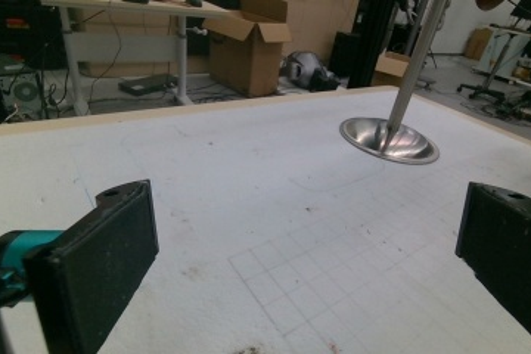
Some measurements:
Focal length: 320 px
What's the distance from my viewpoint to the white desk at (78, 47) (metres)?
The camera is separated from the white desk at (78, 47) by 1.691 meters.

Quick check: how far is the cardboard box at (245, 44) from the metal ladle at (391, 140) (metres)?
The metal ladle at (391, 140) lies at a distance from the cardboard box at (245, 44) of about 2.013 meters.

